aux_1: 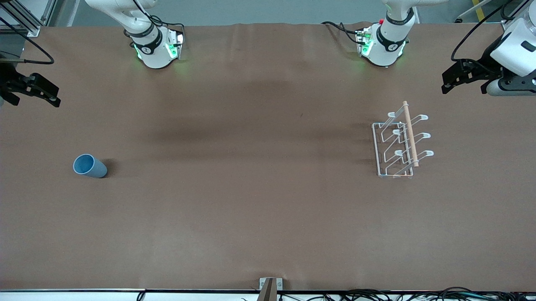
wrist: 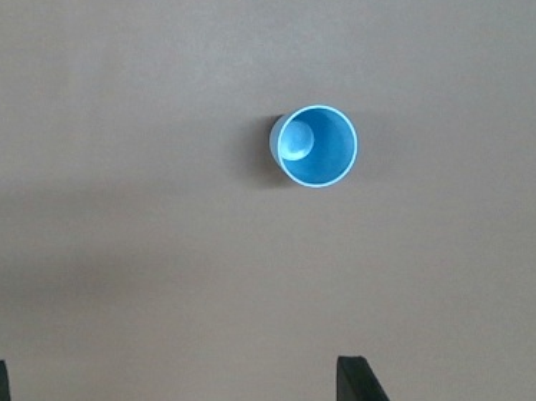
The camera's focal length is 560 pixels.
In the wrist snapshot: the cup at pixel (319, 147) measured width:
0.089 meters
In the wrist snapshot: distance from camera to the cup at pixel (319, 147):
0.620 meters
